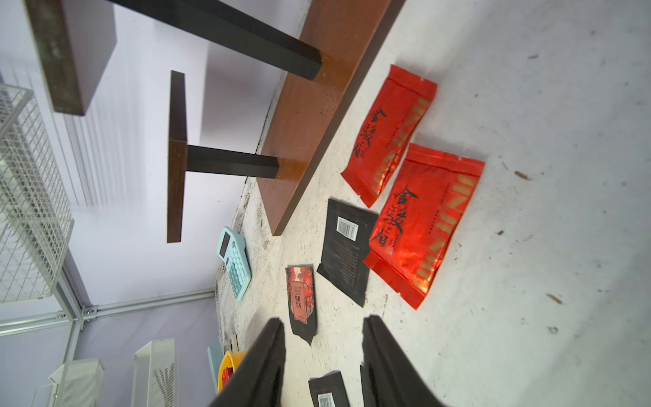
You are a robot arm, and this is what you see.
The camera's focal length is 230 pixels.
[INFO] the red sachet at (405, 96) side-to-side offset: Right 2.6 inches
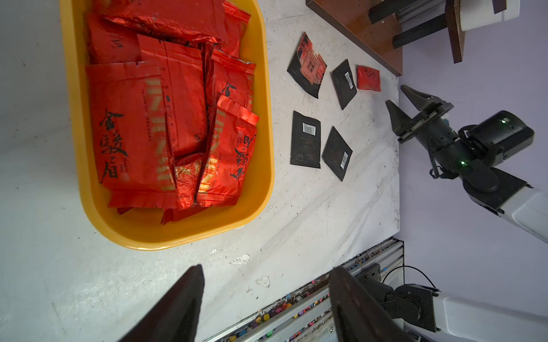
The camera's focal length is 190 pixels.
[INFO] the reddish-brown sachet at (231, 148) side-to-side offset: Left 1.6 inches
